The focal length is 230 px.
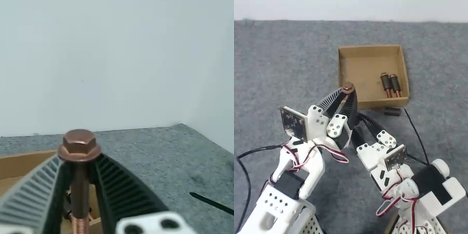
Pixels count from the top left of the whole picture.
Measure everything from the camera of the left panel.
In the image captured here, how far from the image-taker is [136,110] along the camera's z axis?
700mm

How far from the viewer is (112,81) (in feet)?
1.985

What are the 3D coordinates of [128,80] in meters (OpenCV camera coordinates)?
(0.032, -0.098, 0.630)

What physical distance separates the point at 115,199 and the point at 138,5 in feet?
1.757

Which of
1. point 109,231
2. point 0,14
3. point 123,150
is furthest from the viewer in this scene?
point 123,150

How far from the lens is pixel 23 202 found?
8.4 centimetres

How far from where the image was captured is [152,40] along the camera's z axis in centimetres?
60.4

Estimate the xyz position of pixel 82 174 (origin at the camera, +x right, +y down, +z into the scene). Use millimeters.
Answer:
(-18, 30, 118)

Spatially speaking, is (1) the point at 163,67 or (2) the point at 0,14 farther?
(1) the point at 163,67

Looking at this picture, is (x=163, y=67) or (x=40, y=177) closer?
(x=40, y=177)

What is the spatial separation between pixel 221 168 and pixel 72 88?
42.9 cm

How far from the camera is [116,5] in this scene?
51.1cm

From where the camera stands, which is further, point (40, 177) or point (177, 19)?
point (177, 19)

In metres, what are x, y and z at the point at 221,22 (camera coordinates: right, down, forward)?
(0.299, -0.271, 0.697)

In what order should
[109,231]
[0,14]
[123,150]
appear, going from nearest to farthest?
1. [109,231]
2. [0,14]
3. [123,150]

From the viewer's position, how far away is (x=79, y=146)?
116mm

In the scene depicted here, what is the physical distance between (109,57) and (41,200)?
0.510 meters

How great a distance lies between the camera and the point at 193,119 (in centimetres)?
83.6

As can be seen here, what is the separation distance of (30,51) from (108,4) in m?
0.195

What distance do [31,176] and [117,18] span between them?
49.4cm

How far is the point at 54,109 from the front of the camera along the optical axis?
557 mm

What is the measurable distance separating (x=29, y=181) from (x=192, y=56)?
2.269 ft

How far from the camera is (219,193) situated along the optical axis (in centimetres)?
52.2
